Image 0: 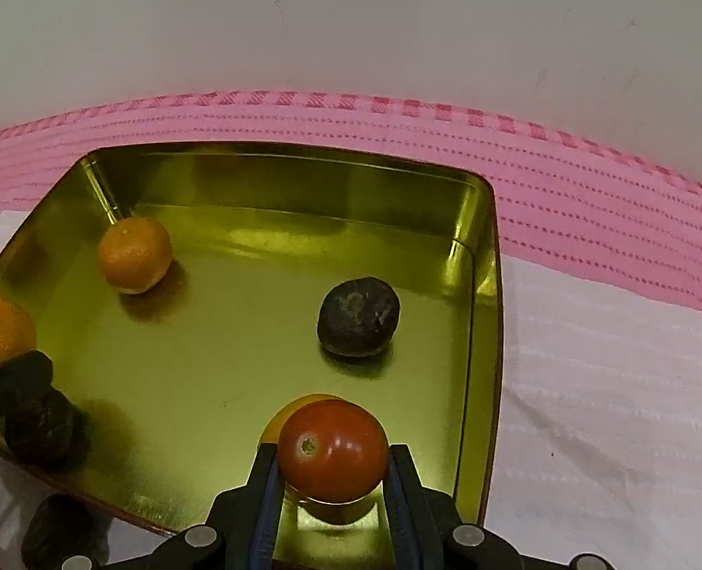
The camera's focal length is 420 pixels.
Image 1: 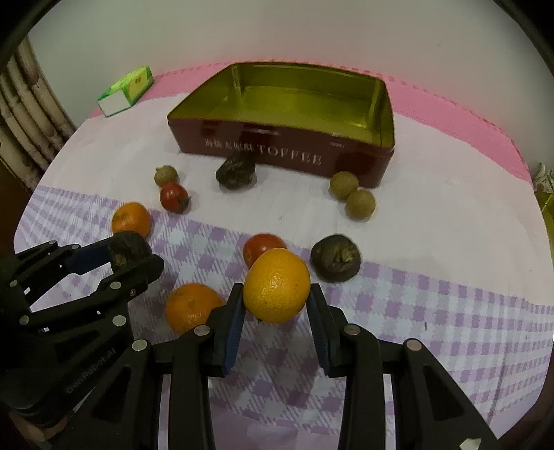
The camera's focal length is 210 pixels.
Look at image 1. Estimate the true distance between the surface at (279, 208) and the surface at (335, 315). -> They're about 11.4 cm apart.
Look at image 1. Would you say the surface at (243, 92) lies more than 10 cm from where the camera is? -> yep
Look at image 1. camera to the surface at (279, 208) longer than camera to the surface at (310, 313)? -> yep
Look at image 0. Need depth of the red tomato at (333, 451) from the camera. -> Looks like 9.6 cm.
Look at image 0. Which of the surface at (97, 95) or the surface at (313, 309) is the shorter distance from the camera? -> Going with the surface at (313, 309).
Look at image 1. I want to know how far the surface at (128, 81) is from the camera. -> It's 30.0 cm away.
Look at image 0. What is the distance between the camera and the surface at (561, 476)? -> It's roughly 14.8 cm from the lens.
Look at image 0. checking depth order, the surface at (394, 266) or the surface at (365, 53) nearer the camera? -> The surface at (394, 266), it seems.
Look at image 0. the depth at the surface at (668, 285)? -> Maybe 21.6 cm.
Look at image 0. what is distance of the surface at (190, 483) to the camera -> About 14.6 cm from the camera.
